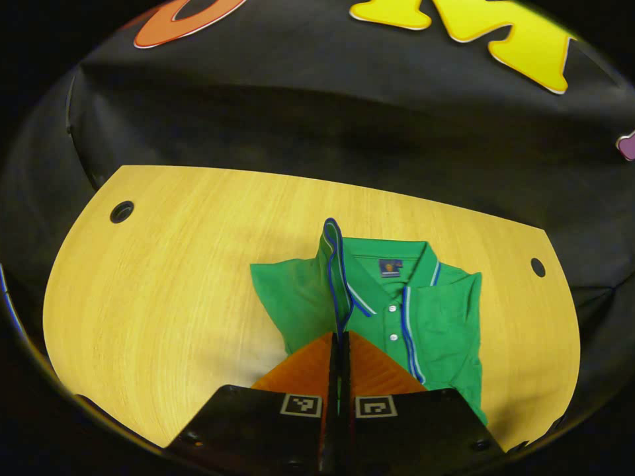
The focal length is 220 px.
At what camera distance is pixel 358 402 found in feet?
0.189

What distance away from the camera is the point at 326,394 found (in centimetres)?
6.8

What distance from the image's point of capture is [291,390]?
7.1cm

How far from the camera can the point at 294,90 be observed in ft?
0.687

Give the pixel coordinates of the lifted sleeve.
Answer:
(332, 264)

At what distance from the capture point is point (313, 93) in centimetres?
21.3

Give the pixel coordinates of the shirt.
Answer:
(434, 318)

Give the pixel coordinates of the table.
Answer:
(163,277)

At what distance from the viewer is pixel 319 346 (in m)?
0.117

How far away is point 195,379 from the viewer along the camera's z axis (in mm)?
148
